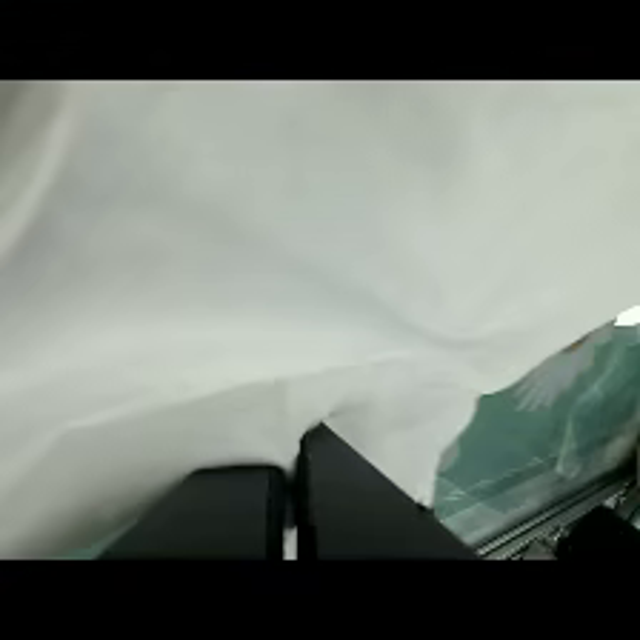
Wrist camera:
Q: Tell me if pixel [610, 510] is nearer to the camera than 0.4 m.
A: no
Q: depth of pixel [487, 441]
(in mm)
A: approx. 410 mm
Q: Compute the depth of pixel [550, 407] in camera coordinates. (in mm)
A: approx. 460 mm
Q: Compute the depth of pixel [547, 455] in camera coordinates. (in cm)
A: approx. 50.9 cm
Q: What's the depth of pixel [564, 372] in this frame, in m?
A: approx. 0.443 m
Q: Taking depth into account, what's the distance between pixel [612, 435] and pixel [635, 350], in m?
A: approx. 0.125 m
